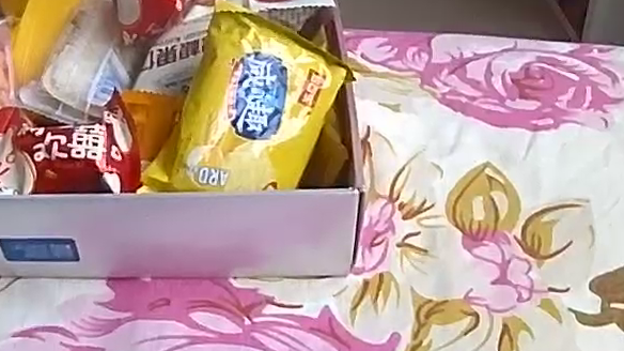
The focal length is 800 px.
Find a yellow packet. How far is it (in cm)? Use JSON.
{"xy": [264, 100], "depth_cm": 30.2}
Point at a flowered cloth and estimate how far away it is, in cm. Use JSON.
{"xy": [574, 212], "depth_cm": 33.1}
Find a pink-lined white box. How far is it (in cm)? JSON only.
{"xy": [61, 241], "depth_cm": 30.3}
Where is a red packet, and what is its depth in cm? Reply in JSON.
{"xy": [56, 153], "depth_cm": 29.3}
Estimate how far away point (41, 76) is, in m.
0.345
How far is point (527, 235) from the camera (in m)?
0.324
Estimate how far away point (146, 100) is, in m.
0.336
